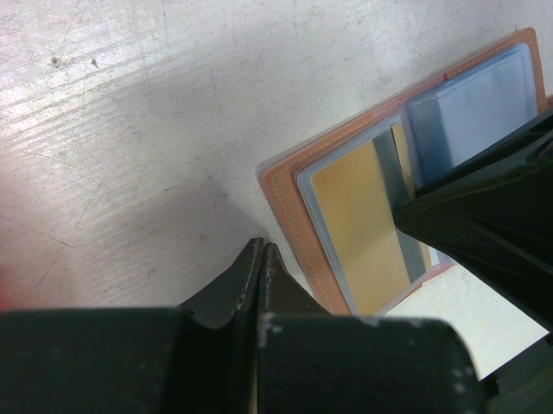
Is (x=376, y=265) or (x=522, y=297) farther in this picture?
(x=376, y=265)

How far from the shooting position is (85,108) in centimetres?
11.6

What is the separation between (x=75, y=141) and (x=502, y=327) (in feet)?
0.905

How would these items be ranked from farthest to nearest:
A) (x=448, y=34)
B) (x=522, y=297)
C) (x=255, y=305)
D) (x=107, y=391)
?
(x=448, y=34) → (x=522, y=297) → (x=255, y=305) → (x=107, y=391)

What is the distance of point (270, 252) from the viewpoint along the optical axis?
12.7 centimetres

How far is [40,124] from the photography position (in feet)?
0.368

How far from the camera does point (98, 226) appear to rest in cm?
12.7

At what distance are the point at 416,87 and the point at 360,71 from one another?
31mm

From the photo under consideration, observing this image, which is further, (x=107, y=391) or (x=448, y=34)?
(x=448, y=34)

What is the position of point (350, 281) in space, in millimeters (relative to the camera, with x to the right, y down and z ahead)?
(37, 34, 165)

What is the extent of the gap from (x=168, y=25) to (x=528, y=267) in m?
0.154

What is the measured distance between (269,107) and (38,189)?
89mm

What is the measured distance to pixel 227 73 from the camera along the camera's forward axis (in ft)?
0.420

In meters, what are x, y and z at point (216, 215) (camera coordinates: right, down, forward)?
(-0.024, 0.002, 0.142)

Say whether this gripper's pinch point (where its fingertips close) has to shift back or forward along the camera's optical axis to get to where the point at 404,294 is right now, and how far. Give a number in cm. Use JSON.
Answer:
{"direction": "forward", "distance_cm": 3.1}

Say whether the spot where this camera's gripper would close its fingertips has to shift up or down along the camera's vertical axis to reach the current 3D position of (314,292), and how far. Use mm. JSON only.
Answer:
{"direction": "down", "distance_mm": 23}

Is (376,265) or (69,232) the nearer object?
(69,232)

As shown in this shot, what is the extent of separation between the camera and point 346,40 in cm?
14.0

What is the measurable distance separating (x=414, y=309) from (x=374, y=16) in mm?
154

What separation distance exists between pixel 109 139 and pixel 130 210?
0.027m

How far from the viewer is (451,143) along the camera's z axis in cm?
15.9

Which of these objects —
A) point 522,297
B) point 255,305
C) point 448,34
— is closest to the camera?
point 255,305

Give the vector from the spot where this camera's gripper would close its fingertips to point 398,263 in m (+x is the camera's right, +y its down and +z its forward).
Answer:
(0.068, 0.010, 0.024)

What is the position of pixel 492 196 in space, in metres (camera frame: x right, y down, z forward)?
(0.075, -0.005, 0.116)

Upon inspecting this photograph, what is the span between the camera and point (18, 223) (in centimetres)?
11.8

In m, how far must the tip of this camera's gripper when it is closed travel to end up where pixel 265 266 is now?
0.037

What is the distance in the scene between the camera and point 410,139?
0.528ft
